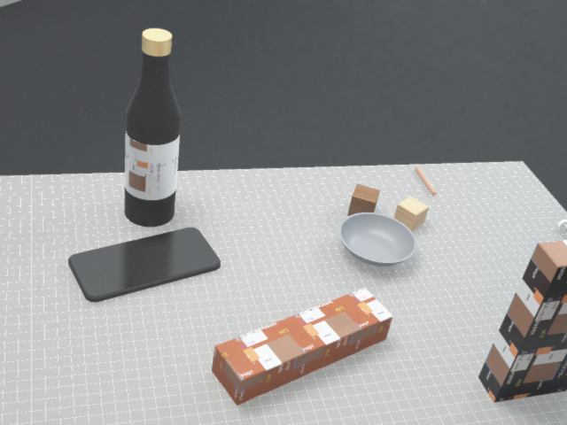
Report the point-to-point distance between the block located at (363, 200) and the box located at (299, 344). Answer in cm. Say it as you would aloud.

twenty-eight centimetres

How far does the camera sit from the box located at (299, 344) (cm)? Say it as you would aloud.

seventy-three centimetres

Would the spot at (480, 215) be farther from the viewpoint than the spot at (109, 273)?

yep

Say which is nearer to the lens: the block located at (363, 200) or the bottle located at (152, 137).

the bottle

